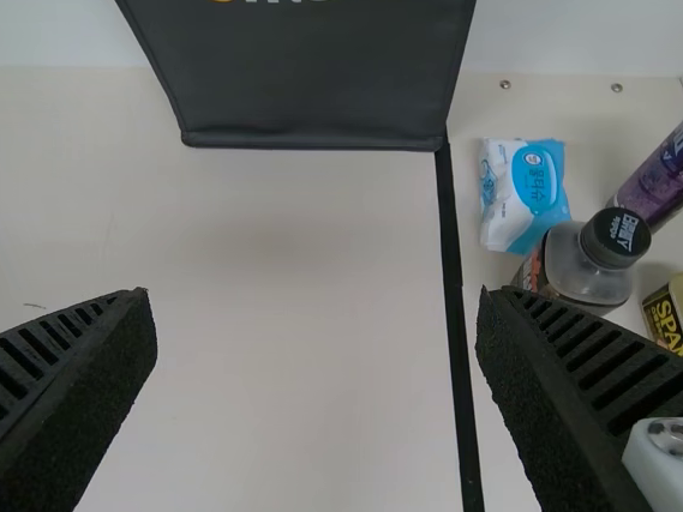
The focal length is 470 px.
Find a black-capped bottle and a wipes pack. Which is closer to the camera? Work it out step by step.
Black-capped bottle: at (580, 265), depth ≈ 33.5 cm
Wipes pack: at (523, 199), depth ≈ 45.6 cm
Comparison: 33.5 < 45.6
Closer: black-capped bottle
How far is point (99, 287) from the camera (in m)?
0.469
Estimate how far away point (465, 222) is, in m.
0.507
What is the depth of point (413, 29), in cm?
41.3
